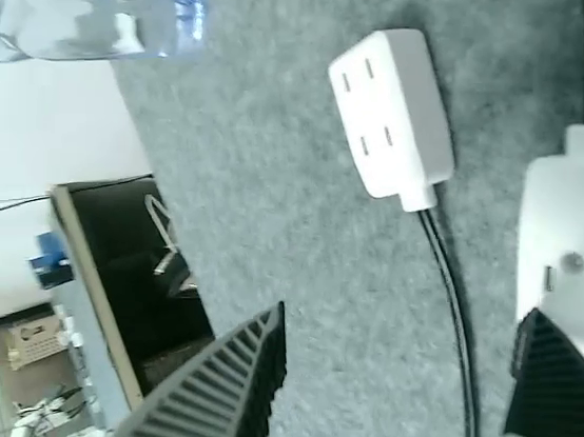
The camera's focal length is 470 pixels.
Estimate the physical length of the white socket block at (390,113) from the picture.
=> 58 millimeters
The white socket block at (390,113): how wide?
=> 34 millimeters
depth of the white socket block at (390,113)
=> 150 millimeters
